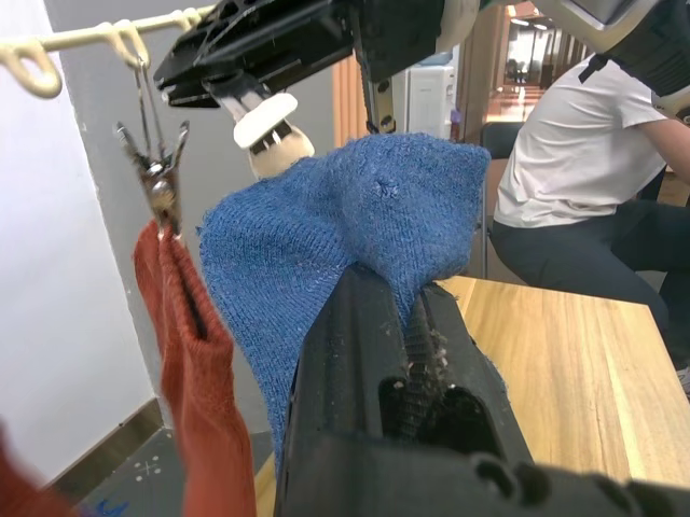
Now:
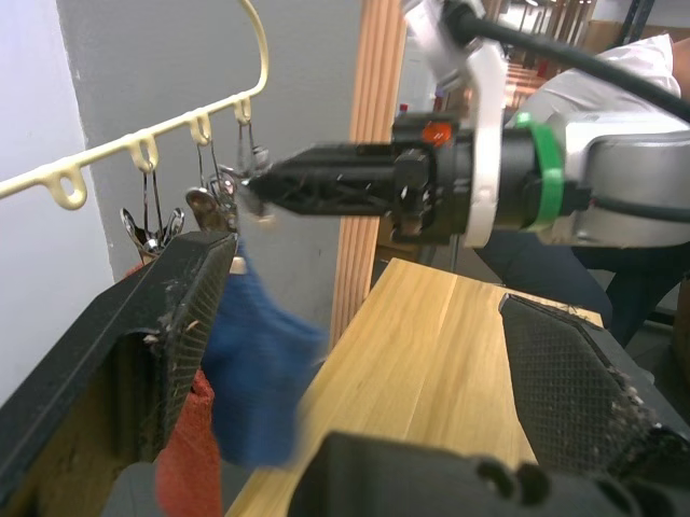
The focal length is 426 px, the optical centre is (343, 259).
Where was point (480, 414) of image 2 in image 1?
hidden
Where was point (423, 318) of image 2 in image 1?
hidden
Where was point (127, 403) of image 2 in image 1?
on the gripper
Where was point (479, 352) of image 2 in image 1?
[504, 357]
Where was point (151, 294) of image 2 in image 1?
on the gripper
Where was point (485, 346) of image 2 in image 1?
[511, 349]
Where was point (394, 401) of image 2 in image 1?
hidden
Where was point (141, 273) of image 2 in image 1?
on the gripper
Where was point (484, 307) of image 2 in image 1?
[508, 309]
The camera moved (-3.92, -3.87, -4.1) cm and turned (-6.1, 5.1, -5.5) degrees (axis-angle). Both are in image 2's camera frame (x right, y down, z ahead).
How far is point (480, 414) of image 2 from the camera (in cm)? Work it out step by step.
Match in image 1: hidden, so can't triangulate
Estimated depth ~ 39.1 cm
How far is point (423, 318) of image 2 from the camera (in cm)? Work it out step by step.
Match in image 1: hidden, so can't triangulate
Estimated depth ~ 50.9 cm
